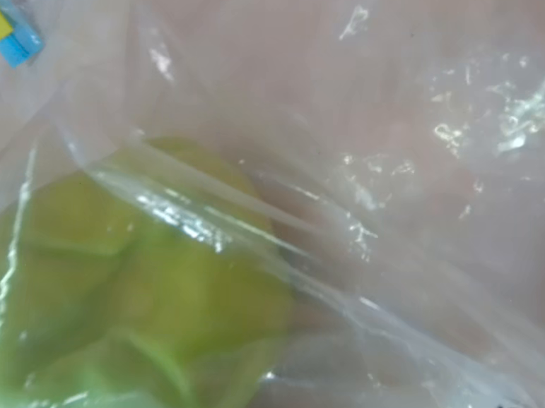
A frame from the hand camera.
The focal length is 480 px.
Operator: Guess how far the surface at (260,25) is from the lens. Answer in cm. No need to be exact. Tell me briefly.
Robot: Estimated at 13cm.
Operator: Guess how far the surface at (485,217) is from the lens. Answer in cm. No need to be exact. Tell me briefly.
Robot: Estimated at 11cm.
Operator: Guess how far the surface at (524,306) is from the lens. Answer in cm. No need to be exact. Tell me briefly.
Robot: Estimated at 11cm.
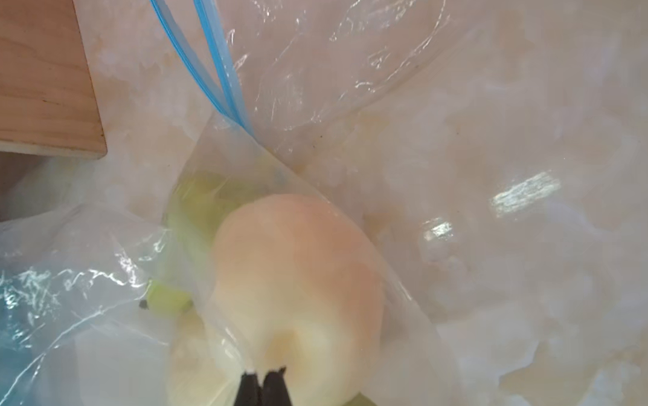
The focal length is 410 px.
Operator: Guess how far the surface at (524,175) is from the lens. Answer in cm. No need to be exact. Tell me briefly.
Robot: Estimated at 23cm.
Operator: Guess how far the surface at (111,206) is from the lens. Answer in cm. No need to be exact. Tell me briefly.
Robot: Estimated at 31cm.
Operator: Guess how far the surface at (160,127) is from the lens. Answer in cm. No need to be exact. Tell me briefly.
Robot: Estimated at 30cm.
